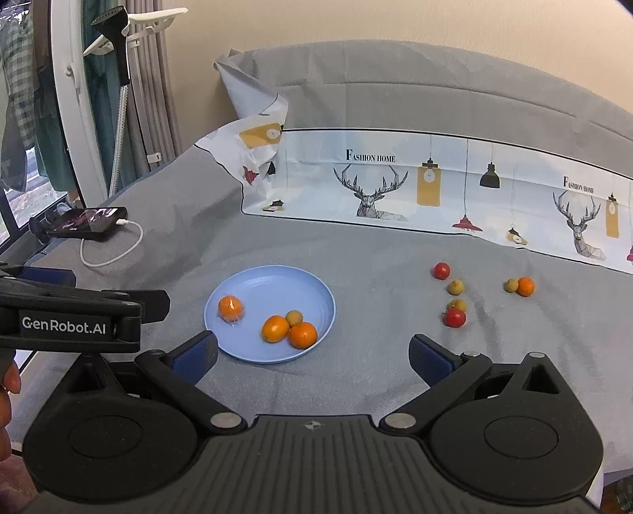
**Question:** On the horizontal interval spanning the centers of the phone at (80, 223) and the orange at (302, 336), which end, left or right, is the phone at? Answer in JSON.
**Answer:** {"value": "left"}

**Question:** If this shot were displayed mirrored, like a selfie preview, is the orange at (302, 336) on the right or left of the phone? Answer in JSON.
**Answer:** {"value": "left"}

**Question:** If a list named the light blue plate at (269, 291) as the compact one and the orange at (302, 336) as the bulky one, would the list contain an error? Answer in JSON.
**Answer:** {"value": "yes"}

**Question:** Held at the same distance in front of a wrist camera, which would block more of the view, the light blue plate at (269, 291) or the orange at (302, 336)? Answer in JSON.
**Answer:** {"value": "the light blue plate"}

